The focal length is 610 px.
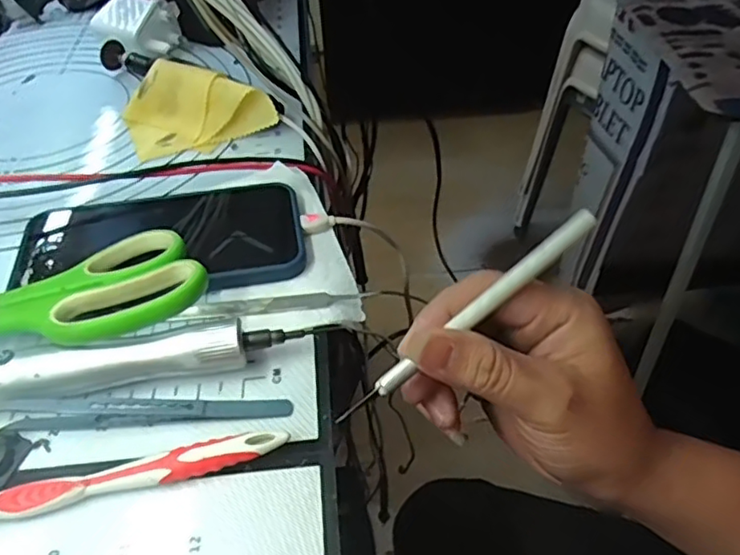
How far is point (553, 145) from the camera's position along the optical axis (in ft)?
4.102

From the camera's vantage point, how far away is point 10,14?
0.541 metres

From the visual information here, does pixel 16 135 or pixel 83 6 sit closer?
pixel 16 135

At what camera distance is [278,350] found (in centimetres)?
28.7

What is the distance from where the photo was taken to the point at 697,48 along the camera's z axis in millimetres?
643

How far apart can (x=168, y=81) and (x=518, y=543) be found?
418 mm

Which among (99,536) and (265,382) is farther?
(265,382)

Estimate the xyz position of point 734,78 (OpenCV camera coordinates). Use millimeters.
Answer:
(362, -197, 604)

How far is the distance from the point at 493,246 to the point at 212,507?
121.3 centimetres

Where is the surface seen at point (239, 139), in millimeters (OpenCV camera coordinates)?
(-87, -92, 406)

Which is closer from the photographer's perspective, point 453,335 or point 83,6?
point 453,335

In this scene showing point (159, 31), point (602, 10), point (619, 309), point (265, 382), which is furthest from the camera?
point (619, 309)

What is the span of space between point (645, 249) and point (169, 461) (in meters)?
1.062

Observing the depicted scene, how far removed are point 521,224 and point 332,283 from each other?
1.153m

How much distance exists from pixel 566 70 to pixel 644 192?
0.270m

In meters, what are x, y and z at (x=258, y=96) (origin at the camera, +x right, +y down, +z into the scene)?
(-0.073, -0.117, 0.394)

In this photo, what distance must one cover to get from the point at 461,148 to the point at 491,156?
8.5 cm

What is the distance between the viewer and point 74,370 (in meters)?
0.257

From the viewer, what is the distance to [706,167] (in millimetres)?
978

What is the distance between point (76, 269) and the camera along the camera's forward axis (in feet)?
0.961

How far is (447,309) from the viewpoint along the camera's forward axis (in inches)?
10.09

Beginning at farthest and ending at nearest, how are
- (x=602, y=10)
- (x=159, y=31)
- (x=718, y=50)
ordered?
(x=602, y=10) > (x=718, y=50) > (x=159, y=31)

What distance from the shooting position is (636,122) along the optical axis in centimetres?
72.0
